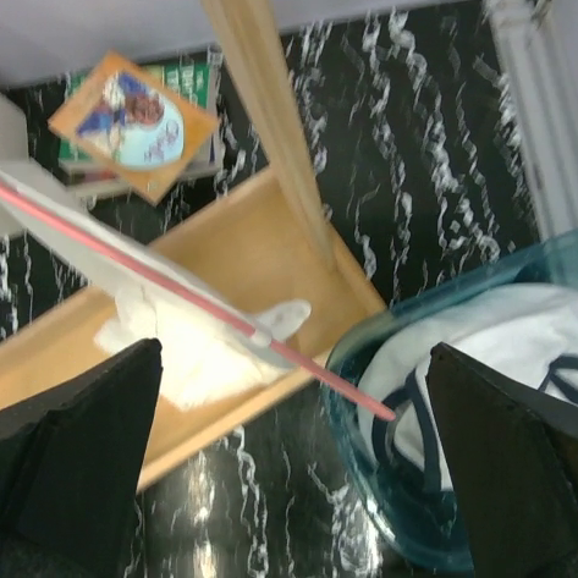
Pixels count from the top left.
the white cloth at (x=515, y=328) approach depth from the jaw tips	19 centimeters
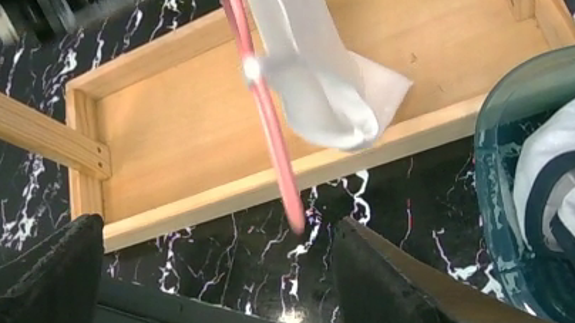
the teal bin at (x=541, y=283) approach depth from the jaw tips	13 centimeters
